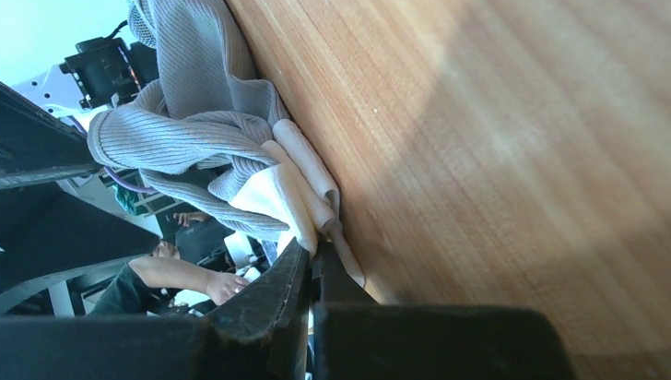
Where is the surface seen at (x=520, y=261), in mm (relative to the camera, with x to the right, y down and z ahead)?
(26, 10, 56)

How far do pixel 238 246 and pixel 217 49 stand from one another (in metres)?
1.08

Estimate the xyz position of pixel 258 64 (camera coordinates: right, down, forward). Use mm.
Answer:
(-31, -51, 160)

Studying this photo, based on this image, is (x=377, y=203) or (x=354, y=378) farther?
(x=377, y=203)

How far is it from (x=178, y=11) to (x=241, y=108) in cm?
4.6

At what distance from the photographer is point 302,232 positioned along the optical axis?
12.5cm

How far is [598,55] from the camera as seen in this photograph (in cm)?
3.4

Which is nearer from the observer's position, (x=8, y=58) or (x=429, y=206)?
(x=429, y=206)

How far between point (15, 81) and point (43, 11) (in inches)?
6.57

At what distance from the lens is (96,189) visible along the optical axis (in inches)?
42.76

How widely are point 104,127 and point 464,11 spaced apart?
146 mm

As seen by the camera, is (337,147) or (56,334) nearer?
(56,334)

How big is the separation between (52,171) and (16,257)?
0.378ft

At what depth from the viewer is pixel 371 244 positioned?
120 millimetres

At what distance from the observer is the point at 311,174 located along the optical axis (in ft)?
0.42

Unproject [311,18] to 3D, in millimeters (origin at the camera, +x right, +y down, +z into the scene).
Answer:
(-5, -38, 89)

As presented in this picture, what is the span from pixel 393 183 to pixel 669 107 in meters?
0.06

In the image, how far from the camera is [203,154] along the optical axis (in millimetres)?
138

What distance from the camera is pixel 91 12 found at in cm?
76.7

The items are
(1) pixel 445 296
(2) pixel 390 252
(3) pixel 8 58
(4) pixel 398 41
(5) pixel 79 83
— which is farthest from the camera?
(3) pixel 8 58

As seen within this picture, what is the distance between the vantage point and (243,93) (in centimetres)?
14.8

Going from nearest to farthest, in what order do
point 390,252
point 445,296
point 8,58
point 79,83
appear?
point 445,296, point 390,252, point 79,83, point 8,58

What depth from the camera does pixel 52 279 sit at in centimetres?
23.5
